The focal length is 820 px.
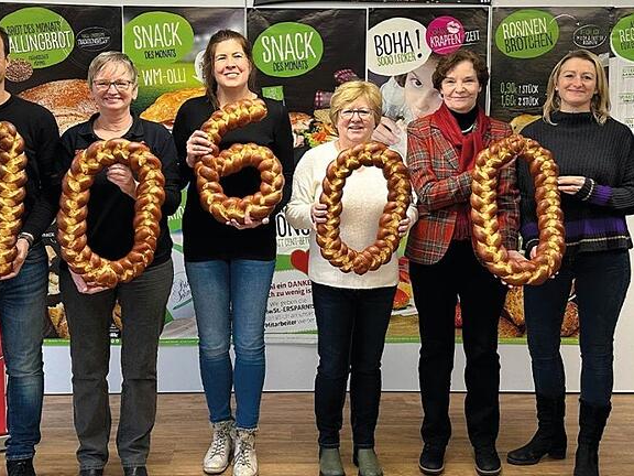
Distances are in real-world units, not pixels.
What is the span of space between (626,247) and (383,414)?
1.72 meters

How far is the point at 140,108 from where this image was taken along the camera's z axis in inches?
183

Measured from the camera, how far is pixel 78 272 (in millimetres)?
3006

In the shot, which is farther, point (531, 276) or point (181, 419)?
point (181, 419)

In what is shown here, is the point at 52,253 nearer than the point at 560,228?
No

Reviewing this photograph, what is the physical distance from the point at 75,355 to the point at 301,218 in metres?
1.04

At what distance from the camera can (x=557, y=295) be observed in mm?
3409

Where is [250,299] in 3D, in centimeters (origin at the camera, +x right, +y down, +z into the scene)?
(-27, 25, 339)

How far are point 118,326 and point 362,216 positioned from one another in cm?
204

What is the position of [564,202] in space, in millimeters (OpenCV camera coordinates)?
(994, -144, 3300)

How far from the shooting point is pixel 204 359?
3.51m

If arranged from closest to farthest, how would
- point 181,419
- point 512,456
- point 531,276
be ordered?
1. point 531,276
2. point 512,456
3. point 181,419

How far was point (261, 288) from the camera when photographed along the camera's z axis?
11.1ft

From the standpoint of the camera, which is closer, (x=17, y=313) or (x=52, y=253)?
(x=17, y=313)

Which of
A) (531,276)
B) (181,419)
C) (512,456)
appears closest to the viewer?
(531,276)

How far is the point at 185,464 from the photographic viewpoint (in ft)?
12.2

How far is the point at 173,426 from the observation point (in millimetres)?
4264

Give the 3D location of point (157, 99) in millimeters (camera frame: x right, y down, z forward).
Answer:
(-893, -776, 4645)

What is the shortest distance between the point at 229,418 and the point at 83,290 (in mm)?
981

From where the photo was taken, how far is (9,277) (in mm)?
3028

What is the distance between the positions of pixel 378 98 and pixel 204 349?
4.17 feet

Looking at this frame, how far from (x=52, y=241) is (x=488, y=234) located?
2.62 m

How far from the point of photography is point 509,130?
10.9 feet
